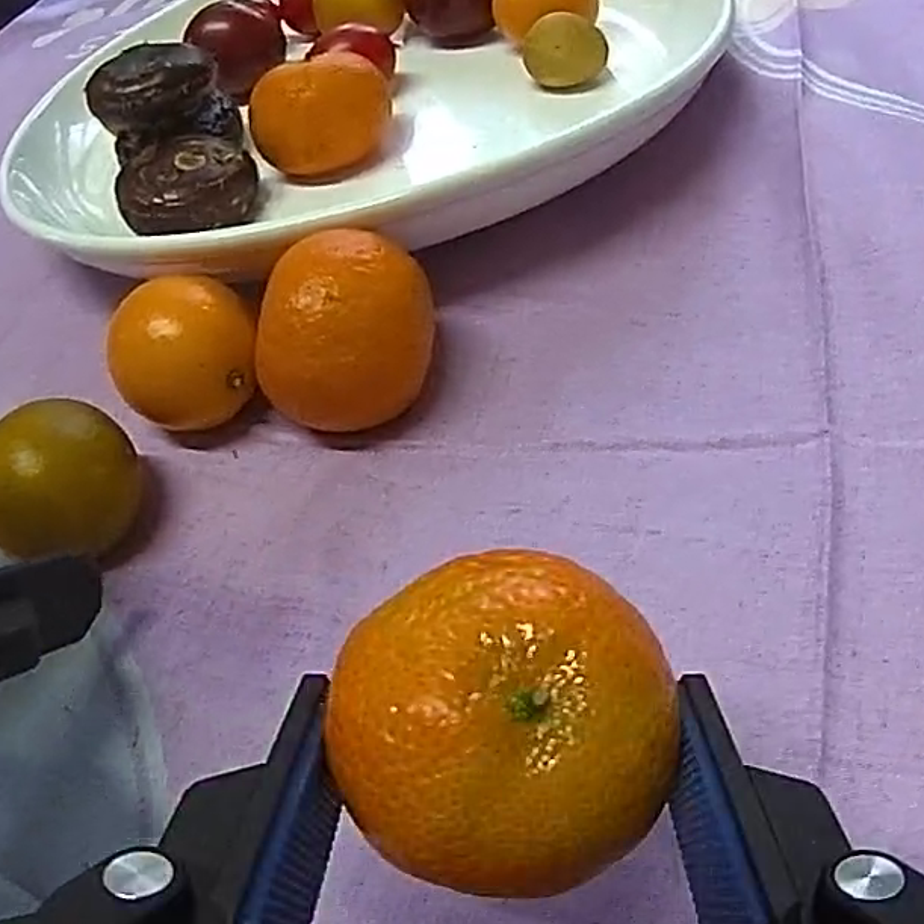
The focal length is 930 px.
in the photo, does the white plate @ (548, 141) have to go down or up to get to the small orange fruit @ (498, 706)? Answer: down
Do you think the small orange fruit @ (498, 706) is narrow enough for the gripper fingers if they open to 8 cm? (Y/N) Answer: Y
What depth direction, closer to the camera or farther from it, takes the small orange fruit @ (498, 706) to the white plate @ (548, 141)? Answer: farther
